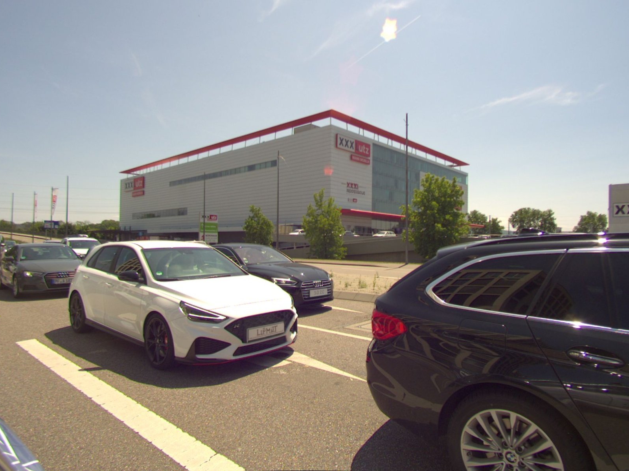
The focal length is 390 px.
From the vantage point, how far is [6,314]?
7877mm

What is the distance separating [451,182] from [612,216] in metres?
12.0

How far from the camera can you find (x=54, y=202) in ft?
241

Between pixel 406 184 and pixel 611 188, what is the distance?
1581 cm

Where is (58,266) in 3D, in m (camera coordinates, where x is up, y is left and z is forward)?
(-0.79, 6.71, 10.20)

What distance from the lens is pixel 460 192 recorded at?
33.0 meters

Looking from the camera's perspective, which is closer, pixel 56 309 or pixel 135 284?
pixel 135 284

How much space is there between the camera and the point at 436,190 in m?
34.3

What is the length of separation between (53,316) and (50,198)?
80.2 metres

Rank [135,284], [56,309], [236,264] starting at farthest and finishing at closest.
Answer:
[56,309], [236,264], [135,284]

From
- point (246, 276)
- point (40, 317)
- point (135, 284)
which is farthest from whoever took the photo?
point (40, 317)

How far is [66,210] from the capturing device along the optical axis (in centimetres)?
6051

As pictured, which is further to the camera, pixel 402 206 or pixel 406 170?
pixel 402 206

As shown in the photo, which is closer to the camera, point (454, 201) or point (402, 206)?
point (454, 201)

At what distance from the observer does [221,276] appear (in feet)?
17.3

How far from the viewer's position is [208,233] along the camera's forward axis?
5598 cm

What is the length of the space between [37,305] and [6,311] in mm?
755

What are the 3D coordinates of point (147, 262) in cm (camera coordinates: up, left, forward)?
(-34, 219, 513)

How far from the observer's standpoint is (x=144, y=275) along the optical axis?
190 inches

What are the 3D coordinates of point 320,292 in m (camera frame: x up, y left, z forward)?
(-1.10, -0.12, 7.78)

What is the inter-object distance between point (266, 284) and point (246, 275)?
451mm

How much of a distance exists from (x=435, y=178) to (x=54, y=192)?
71695mm

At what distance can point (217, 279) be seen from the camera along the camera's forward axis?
504 cm
